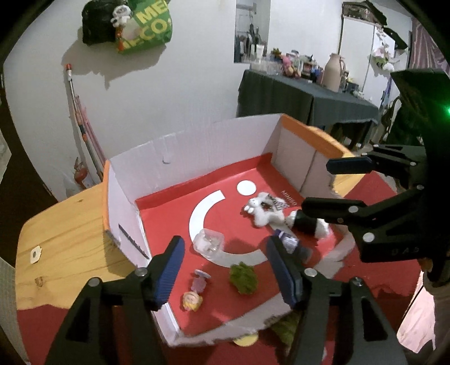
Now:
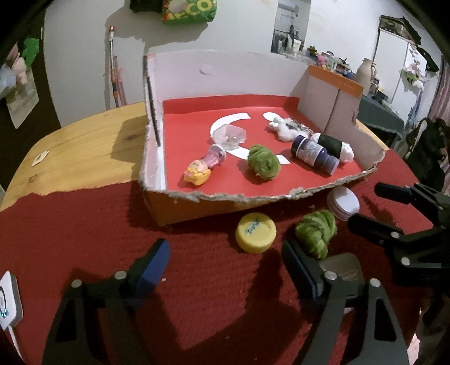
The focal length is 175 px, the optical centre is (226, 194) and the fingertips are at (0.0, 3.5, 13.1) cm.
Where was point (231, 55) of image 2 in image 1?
[192, 135]
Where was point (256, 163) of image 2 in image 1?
[237, 286]
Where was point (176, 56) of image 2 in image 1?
[133, 155]
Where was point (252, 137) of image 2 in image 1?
[229, 232]
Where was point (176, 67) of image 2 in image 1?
[137, 166]
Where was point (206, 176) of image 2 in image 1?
[200, 301]
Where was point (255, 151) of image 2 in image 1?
[235, 275]
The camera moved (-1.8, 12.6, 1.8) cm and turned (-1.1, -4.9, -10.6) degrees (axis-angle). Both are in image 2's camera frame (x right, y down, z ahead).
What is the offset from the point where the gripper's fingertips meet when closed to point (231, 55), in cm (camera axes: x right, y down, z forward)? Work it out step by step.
Match in image 1: (192, 135)
Lens distortion: too large to triangulate
Depth ≈ 20.7 cm
Right of the camera ≈ 0.8 cm
Down from the camera ≈ -21.7 cm
Offset = (right, down, depth) - fingertips = (0.8, -21.7, 20.7) - (0.0, 3.5, 13.1) = (0.8, -25.2, 7.6) cm
Between the fingers? no
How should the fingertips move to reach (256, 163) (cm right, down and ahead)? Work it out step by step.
Match in image 1: (237, 286)
Lens distortion: too large to triangulate
Depth ≈ 15.4 cm
Right of the camera = (x - centre x) * depth / focal length = (256 - 226) * 15.4 / 175 = 2.6 cm
Down from the camera = (y - centre y) * depth / focal length = (163 - 194) * 15.4 / 175 = -2.7 cm
Offset = (right, down, depth) - fingertips = (2.6, -2.7, 15.4) - (0.0, 3.5, 13.1) = (2.6, -6.2, 2.3) cm
Between the fingers? no
